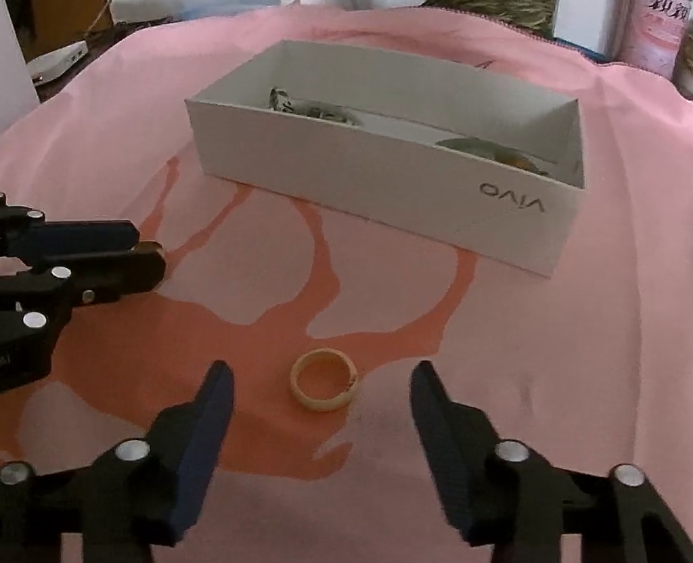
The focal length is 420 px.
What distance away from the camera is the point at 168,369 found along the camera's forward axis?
141mm

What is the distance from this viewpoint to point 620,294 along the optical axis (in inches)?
6.15

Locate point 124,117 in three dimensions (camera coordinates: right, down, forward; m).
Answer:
(-0.169, -0.125, 0.268)

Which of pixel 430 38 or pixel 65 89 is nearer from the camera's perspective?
pixel 430 38

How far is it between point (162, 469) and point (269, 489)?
0.178 feet

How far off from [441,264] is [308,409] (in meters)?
0.081

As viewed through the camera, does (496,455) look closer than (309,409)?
Yes

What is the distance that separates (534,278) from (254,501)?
13.7 cm

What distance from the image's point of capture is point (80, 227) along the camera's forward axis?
0.144m

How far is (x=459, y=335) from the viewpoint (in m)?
0.149

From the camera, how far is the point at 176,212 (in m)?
0.195

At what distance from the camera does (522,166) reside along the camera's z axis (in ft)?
0.635

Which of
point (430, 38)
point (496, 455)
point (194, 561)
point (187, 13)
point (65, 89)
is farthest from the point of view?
point (187, 13)

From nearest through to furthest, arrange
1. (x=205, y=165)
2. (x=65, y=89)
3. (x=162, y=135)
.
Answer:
(x=205, y=165) → (x=162, y=135) → (x=65, y=89)

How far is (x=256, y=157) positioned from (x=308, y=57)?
0.095 meters

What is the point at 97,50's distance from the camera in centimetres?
44.1

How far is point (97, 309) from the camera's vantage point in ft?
0.514

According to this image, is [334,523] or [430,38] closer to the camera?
[334,523]

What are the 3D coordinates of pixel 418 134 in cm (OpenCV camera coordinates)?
(4.3, -8.6, 23.1)

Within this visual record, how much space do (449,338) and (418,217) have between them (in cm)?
5.4

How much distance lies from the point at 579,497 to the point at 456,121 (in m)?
0.215

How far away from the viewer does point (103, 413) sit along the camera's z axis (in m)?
0.128

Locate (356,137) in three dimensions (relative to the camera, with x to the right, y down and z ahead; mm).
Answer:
(4, -56, 156)
